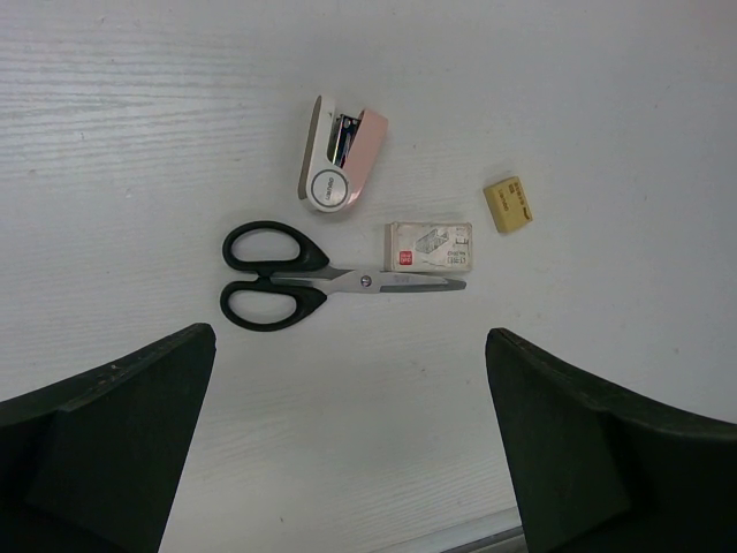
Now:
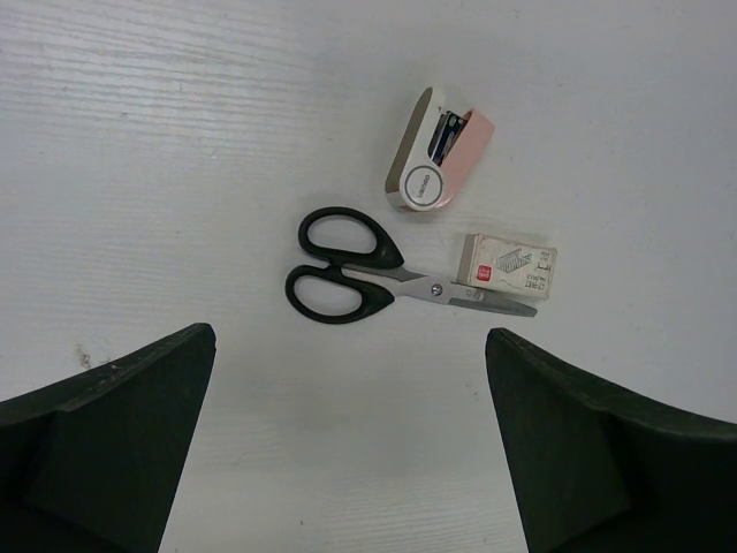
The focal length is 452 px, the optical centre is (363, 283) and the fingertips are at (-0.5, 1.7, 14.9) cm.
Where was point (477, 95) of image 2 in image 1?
[368, 93]
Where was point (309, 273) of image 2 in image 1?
[240, 288]
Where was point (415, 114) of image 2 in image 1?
[312, 123]
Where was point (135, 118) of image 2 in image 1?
[44, 172]
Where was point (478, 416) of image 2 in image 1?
[431, 392]
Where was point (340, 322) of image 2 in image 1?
[279, 327]
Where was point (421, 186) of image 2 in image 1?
[327, 189]
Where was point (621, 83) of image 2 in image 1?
[506, 59]
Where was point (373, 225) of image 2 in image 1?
[293, 232]
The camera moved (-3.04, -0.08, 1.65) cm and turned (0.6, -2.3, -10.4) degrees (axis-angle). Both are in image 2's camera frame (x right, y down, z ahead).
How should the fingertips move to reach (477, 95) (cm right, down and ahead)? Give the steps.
In image 1: (368, 93)
Lens distortion: small
Without the rotation = (368, 93) rotated by (-0.6, 2.3, 10.4) degrees = (420, 104)
Disparity in x = 420 - 477 = -57 px
Pixels from centre = 420 - 363 = 57 px
Depth = (focal length × move right - pixels from centre × move ahead) / disparity = (452 × (-3.04) - 57 × 1.65) / (-57) = (-1374.08 - 94.05) / (-57) = -1468.13 / (-57) = 25.8 cm
Right of the camera ≈ 6.6 cm
Down from the camera ≈ -10.9 cm
Offset = (right, down, depth) - fingertips = (6.6, -10.9, 25.8) - (-0.5, 1.7, 14.9) = (7.1, -12.6, 10.9) cm
Between the fingers? no
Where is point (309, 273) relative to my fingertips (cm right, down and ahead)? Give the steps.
In image 1: (240, 288)
Lens distortion: small
Without the rotation = (240, 288) rotated by (-0.6, 2.3, 10.4) degrees = (260, 272)
Disparity in x = 260 - 309 = -49 px
Pixels from centre = 260 - 363 = -103 px
Depth = (focal length × move right - pixels from centre × move ahead) / disparity = (452 × (-3.04) - (-103) × 1.65) / (-49) = (-1374.08 - (-169.95)) / (-49) = -1204.13 / (-49) = 24.6 cm
Right of the camera = (x - centre x) × depth / focal length = (309 - 363) × 24.6 / 452 = -2.9 cm
Down from the camera = (y - centre y) × depth / focal length = (273 - 283) × 24.6 / 452 = -0.5 cm
Offset = (right, down, depth) - fingertips = (-2.9, -0.5, 24.6) - (-0.5, 1.7, 14.9) = (-2.4, -2.2, 9.7) cm
Between the fingers? no
